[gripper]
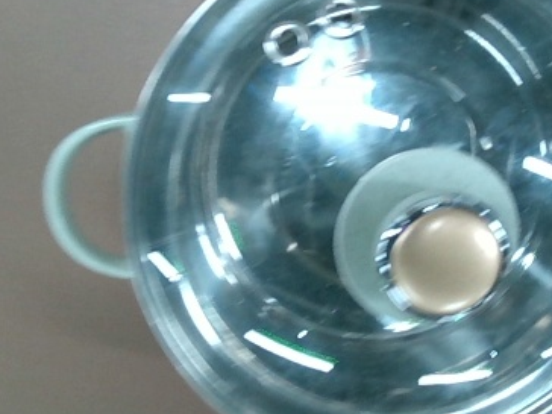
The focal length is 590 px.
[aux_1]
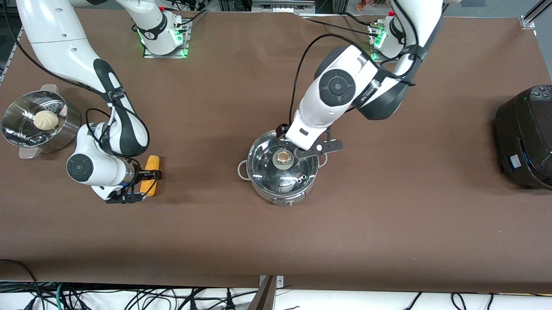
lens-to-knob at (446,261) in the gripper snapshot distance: 19.7cm
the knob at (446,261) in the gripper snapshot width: 3.7cm
